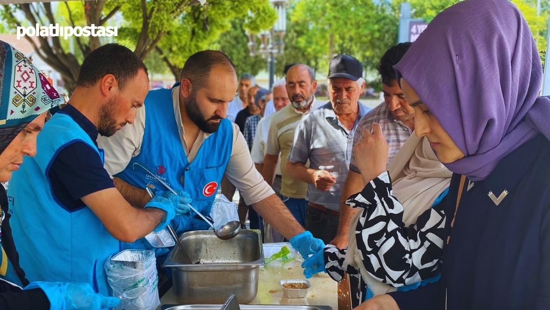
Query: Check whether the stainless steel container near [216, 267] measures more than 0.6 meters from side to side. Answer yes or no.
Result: no
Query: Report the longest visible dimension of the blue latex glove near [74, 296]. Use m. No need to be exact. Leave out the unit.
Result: 0.2
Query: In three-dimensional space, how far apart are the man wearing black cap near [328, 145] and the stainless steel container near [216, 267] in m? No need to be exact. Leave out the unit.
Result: 1.3
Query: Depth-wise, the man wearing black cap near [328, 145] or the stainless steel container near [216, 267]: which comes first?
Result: stainless steel container
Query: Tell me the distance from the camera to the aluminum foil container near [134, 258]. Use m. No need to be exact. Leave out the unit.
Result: 1.9
